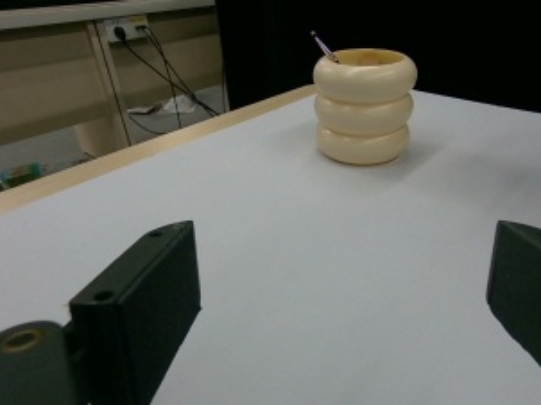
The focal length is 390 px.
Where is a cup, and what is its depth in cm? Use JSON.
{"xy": [364, 85], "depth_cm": 35.6}
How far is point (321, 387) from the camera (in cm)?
19.9
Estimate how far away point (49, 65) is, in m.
1.365
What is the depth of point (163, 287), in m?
0.078
